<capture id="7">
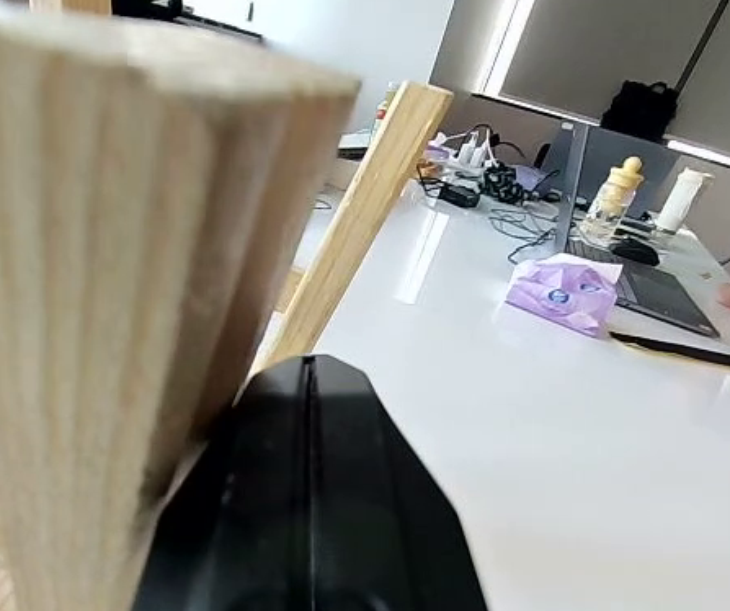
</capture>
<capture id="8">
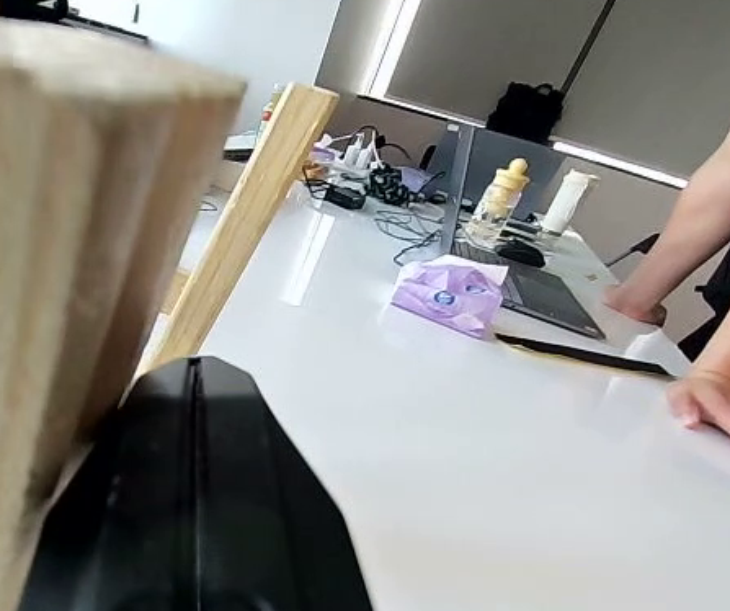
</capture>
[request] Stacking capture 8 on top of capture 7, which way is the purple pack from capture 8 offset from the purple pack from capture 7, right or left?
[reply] Left
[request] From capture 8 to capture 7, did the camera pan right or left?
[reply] Left
